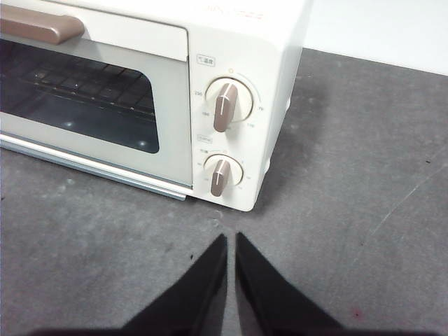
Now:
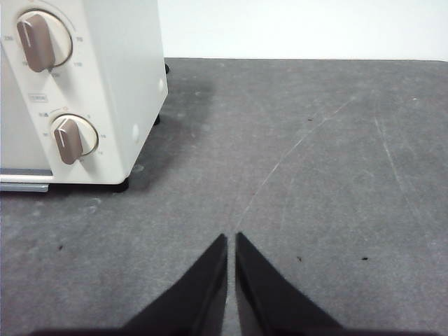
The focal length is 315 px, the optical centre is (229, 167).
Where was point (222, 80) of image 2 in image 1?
[337, 86]
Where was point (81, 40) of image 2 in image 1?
[262, 109]
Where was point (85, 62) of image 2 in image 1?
[257, 125]
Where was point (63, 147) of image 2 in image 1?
[216, 184]
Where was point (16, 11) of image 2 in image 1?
[213, 76]
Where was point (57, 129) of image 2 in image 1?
[216, 172]
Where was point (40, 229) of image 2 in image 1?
[175, 233]
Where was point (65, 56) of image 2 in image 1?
[242, 117]
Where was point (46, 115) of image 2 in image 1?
[206, 152]
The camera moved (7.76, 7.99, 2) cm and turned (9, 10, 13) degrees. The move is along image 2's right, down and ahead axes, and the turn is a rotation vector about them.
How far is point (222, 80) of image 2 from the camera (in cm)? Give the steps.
In image 1: (337, 86)
Lens distortion: small
Without the rotation = (337, 86) rotated by (-9, -10, -13) degrees = (263, 124)
Disparity in y = 124 - 80 = 44 px
Pixels from centre = 124 - 167 = -43 px
Depth = (focal length * move down - pixels from centre * move ahead) / disparity = (315 * 7.99 - (-43) * 2) / 44 = (2516.85 - (-86)) / 44 = 2602.85 / 44 = 59.2 cm
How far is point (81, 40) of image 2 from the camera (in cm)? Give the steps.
In image 1: (262, 109)
Lens distortion: small
Without the rotation = (262, 109) rotated by (-9, -10, -13) degrees = (199, 159)
Disparity in y = 159 - 40 = 119 px
Pixels from centre = 159 - 167 = -8 px
Depth = (focal length * move down - pixels from centre * move ahead) / disparity = (315 * 7.99 - (-8) * 2) / 119 = (2516.85 - (-16)) / 119 = 2532.85 / 119 = 21.3 cm
